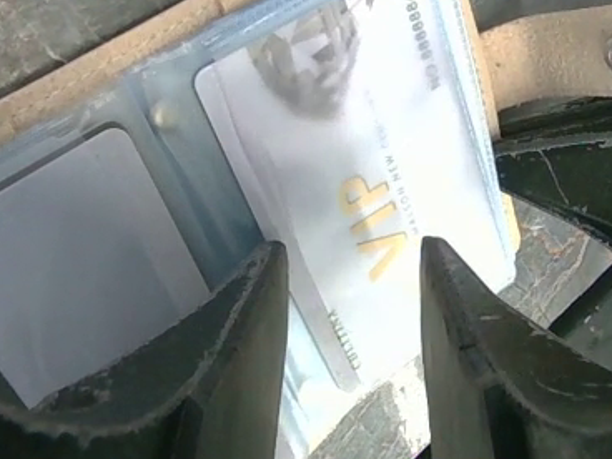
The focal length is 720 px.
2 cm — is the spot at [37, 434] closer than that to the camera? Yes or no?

No

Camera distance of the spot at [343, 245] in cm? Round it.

16 cm, roughly.

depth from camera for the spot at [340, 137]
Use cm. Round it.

15 cm.

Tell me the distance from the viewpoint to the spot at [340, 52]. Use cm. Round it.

Maybe 14 cm.

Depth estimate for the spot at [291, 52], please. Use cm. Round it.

14 cm or so.

